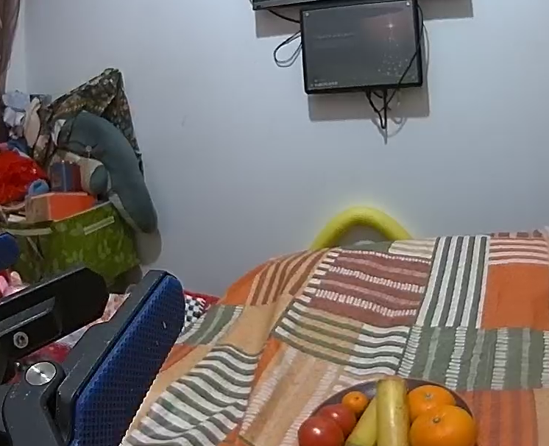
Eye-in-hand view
What's the camera depth reading for the large orange at (442,433), in cm? approximately 38.7 cm
Estimate the camera's range to the small tangerine at (355,401). I need it in cm. approximately 51.8 cm
Please tell me whether the spot at pixel (445,400) or the spot at pixel (192,58) is farther from the camera. the spot at pixel (192,58)
depth of the spot at pixel (498,257)
I need it in cm. approximately 77.2 cm
How far off is the spot at pixel (52,270) from whoever took this picture, in cm? approximately 158.4 cm
Which is closer: the spot at pixel (532,12), the spot at pixel (131,46)? the spot at pixel (532,12)
Work out how far the small tangerine at (355,401) is from the large orange at (442,433). I need it in cm. approximately 14.5 cm
Work out how far the spot at pixel (445,400) is from the spot at pixel (131,46). I need it in cm. approximately 175.6 cm
